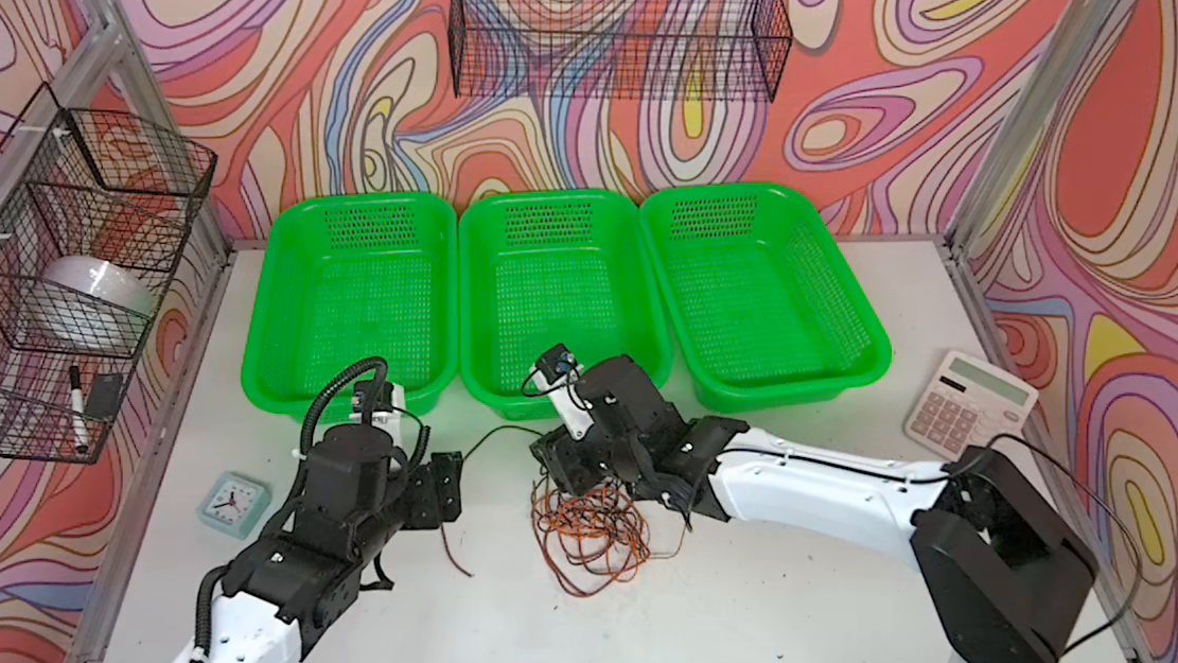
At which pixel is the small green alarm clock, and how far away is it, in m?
(232, 503), 0.919 m
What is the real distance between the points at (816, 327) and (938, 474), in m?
0.61
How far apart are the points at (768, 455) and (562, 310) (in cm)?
57.3
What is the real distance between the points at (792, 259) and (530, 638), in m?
0.67
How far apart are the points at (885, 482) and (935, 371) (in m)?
0.60
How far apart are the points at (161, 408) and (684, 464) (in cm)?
79.1
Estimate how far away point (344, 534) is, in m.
0.61
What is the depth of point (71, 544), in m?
0.88
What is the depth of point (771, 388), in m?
0.93
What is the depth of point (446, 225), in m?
1.14
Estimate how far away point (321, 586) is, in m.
0.57
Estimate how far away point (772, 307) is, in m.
1.15
